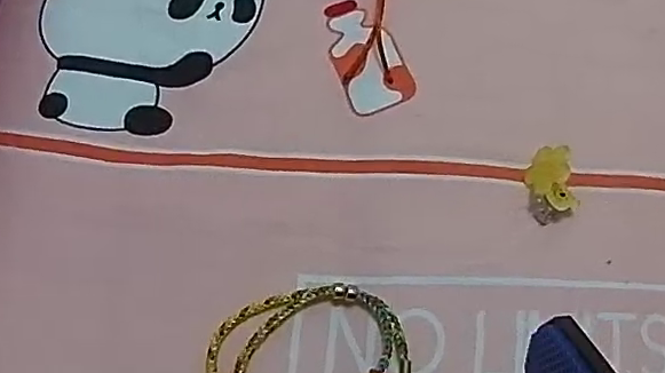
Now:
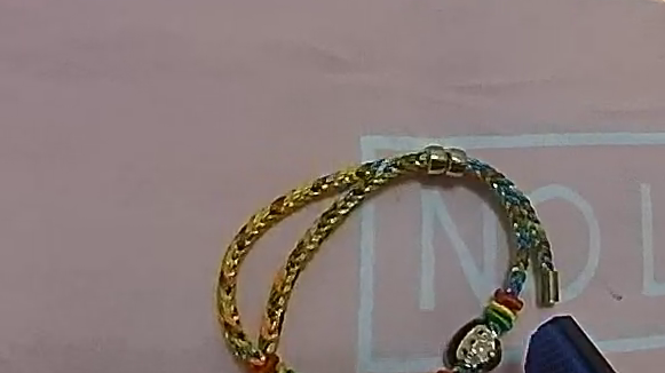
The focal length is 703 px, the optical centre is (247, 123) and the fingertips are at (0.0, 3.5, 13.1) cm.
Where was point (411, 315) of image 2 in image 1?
out of view
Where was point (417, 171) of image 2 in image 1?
[328, 296]
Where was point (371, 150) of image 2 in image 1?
[303, 282]
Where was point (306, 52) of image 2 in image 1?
[270, 220]
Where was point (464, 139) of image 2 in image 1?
[361, 278]
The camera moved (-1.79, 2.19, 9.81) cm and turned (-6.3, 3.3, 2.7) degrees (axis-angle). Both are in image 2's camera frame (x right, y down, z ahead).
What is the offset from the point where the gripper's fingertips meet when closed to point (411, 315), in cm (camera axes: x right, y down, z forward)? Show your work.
Same point in image 1: out of view, so can't triangulate
Depth by eye: about 12.8 cm
Right of the camera: about 3.1 cm
Down from the camera: about 3.7 cm
Offset = (right, down, depth) - fingertips = (3.1, 3.7, 12.8) - (0.0, 3.5, 13.1) = (3.1, 0.2, -0.3) cm
Between the fingers? maybe
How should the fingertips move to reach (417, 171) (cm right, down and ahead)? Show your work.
Same point in image 1: (328, 296)
Lens distortion: small
Corrected for the turn = (328, 296) rotated by (6.3, -3.3, -2.7) degrees = (292, 212)
Disparity in x = 292 - 417 = -125 px
Pixels from centre = 292 - 247 = 45 px
Depth = (focal length * move right - pixels from centre * move ahead) / disparity = (703 * (-1.79) - 45 * 9.81) / (-125) = (-1258.37 - 441.45) / (-125) = -1699.82 / (-125) = 13.6 cm
Right of the camera = (x - centre x) * depth / focal length = (417 - 247) * 13.6 / 703 = 3.3 cm
Down from the camera = (y - centre y) * depth / focal length = (171 - 123) * 13.6 / 703 = 0.9 cm
Offset = (right, down, depth) - fingertips = (3.3, 0.9, 13.6) - (0.0, 3.5, 13.1) = (3.3, -2.6, 0.5) cm
Between the fingers? no
